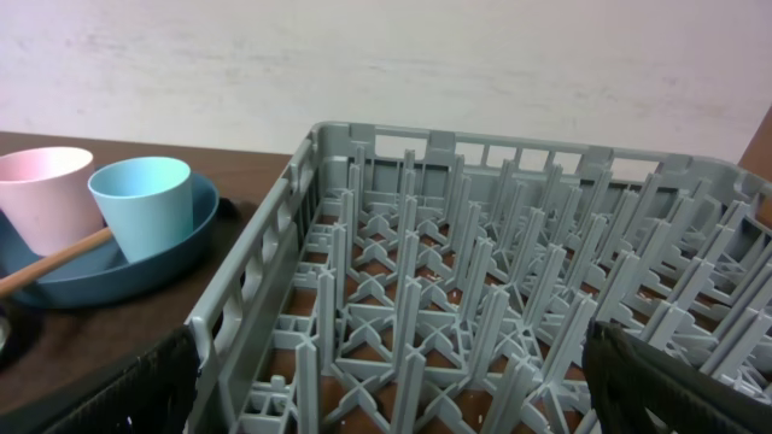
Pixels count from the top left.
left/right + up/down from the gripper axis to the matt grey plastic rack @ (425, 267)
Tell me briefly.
The gripper should go 40 mm right and 132 mm down.

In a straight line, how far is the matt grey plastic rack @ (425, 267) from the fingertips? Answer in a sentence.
From the fingertips, the distance to the matt grey plastic rack comes to 289 mm.

